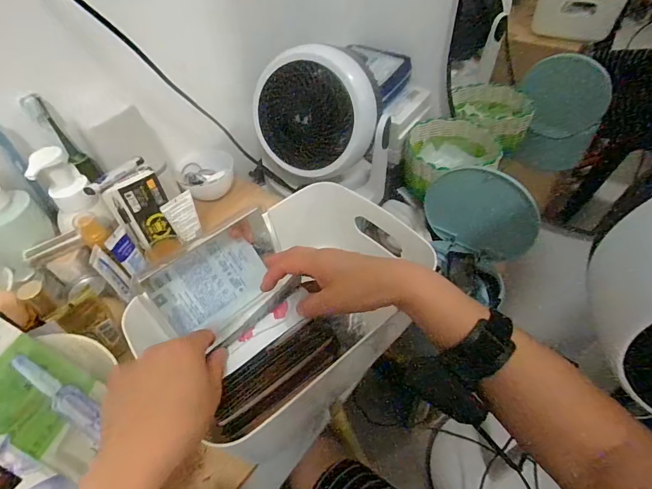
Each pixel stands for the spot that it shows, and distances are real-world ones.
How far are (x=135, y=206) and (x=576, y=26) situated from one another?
1077 millimetres

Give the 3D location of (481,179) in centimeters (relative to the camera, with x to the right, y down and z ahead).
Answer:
(25.0, -10.5, 62.0)

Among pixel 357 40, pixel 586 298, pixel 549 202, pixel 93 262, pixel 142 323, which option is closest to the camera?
pixel 142 323

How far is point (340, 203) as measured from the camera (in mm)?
499

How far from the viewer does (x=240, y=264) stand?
20.91 inches

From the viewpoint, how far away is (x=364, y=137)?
0.598 meters

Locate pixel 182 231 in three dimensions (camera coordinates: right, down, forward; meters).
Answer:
(-0.199, -0.018, 0.535)

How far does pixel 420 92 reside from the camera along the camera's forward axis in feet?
2.557

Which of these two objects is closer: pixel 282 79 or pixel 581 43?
pixel 282 79

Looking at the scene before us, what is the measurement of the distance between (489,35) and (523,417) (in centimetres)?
86.0

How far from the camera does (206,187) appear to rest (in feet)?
2.140

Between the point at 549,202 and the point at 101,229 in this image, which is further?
the point at 549,202

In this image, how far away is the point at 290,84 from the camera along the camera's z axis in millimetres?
585

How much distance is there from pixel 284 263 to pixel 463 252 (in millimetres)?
426

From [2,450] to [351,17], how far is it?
0.852 metres

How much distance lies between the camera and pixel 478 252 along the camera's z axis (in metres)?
0.683

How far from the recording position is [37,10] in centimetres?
42.9

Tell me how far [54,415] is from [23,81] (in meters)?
0.366

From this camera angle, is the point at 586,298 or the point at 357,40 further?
the point at 357,40

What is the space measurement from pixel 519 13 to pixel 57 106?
118.5 cm

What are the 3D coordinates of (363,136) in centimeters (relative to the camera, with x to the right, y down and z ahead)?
(5.8, -16.7, 59.6)

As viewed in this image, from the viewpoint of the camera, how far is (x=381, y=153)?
64.4cm

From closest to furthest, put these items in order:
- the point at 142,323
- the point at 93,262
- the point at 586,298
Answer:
1. the point at 142,323
2. the point at 93,262
3. the point at 586,298
